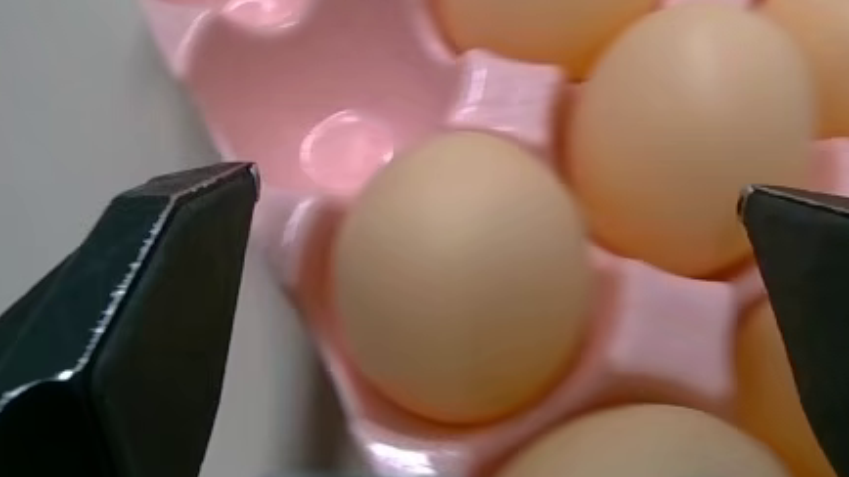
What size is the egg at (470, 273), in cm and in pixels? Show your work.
Physical size ≈ 4.1 cm
Endpoints: (366, 378), (561, 183)
Apparent size = √((561 − 366)² + (378 − 183)²) = 276 px
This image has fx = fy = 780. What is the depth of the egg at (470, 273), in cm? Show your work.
Distance = focal length × physical size / apparent size = 780 × 4.1 / 276 = 11.6 cm
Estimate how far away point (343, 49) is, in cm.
16.5
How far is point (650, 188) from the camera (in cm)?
12.7
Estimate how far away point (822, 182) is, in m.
0.13
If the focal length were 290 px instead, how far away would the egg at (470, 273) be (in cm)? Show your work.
Distance = focal length × physical size / apparent size = 290 × 4.1 / 276 = 4.3 cm
